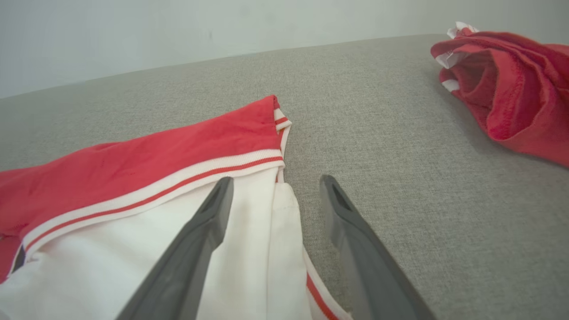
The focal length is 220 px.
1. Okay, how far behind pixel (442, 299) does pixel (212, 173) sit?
The gap is 44 mm.
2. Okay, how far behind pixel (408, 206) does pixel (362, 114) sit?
The gap is 58 mm.
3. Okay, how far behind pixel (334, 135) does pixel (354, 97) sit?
The gap is 33 mm.
